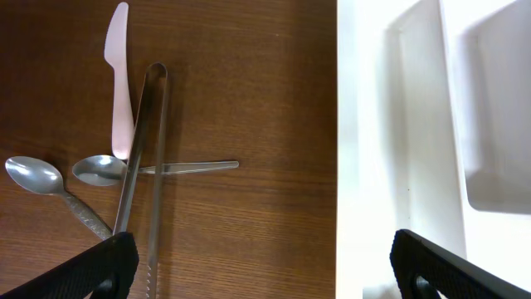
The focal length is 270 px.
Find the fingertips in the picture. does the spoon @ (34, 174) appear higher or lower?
Higher.

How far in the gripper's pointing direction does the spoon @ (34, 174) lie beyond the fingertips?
122mm.

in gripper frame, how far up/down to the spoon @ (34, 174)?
45mm down.

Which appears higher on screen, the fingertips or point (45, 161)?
Point (45, 161).

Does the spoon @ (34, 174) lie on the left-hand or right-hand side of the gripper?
Left.

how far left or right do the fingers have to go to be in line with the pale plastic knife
157mm left.

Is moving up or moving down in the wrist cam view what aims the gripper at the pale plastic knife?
Up.

